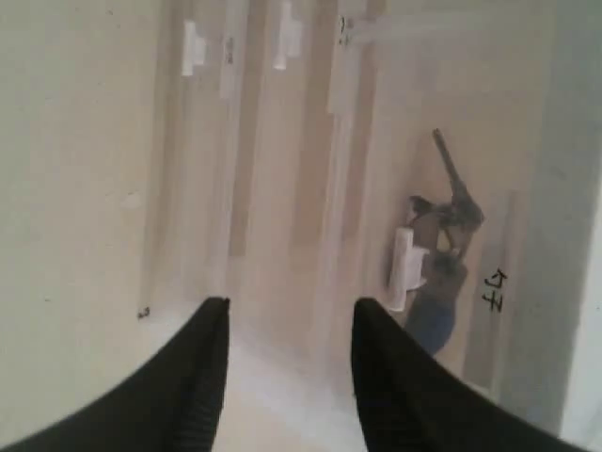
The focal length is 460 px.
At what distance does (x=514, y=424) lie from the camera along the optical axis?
68 mm

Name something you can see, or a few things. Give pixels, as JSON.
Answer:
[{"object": "keys", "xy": [456, 212]}, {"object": "drawer", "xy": [507, 170]}]

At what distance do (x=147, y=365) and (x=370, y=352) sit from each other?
4.6cm

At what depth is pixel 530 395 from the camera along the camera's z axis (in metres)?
0.14

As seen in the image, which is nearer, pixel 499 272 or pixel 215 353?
pixel 215 353

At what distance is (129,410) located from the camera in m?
0.07

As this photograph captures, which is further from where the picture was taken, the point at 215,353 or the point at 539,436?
the point at 215,353

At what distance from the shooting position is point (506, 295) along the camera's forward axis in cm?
14.1

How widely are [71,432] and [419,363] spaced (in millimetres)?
58

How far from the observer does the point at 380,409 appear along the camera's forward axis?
3.63 inches

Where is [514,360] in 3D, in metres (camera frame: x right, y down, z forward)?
(0.063, 0.045, 0.138)

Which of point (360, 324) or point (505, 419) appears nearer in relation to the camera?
point (505, 419)

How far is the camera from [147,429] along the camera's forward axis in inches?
2.46

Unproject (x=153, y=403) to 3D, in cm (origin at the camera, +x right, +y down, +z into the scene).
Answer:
(-2.2, 2.9, 7.0)

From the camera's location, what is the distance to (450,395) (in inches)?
3.01

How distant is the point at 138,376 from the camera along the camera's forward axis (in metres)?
0.08

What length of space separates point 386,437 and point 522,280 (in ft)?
0.24
